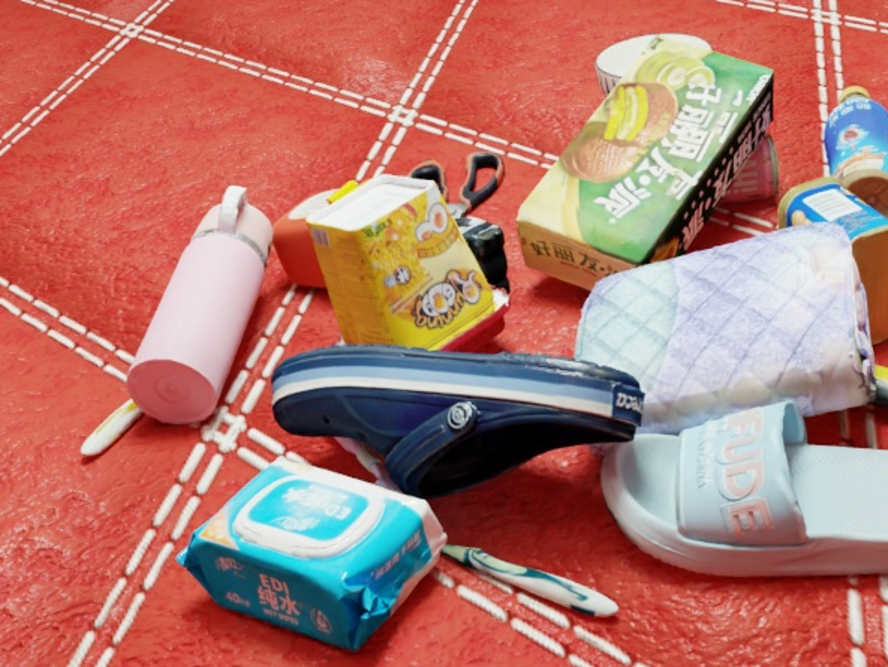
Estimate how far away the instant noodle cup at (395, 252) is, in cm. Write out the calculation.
Opposite edges: (329, 297), (509, 297)
Actual size parallel to the image plane ≈ 13.1 cm
Apparent size = 509 - 329 = 180 px
Focal length ≈ 1370 px
Depth = focal length * actual size / apparent size = 1370 * 13.1 / 180 = 99.7 cm
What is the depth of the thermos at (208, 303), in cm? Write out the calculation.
Opposite edges: (245, 188), (149, 417)
Actual size parallel to the image plane ≈ 18.8 cm
Apparent size = sqrt((245 - 149)^2 + (417 - 188)^2) = 248 px
Depth = focal length * actual size / apparent size = 1370 * 18.8 / 248 = 103.9 cm
